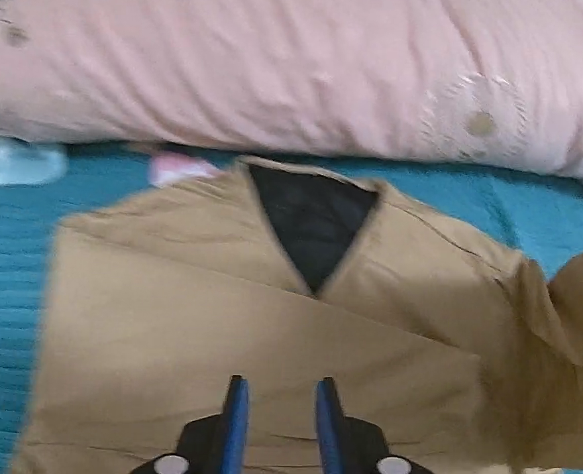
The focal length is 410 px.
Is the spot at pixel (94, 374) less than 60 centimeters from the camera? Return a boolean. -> true
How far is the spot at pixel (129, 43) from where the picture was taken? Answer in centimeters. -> 29
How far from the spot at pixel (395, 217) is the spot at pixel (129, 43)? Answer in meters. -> 0.29
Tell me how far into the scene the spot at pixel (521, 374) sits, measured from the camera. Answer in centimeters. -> 31
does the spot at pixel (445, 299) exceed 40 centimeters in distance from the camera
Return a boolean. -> false
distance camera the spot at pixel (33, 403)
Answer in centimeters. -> 23
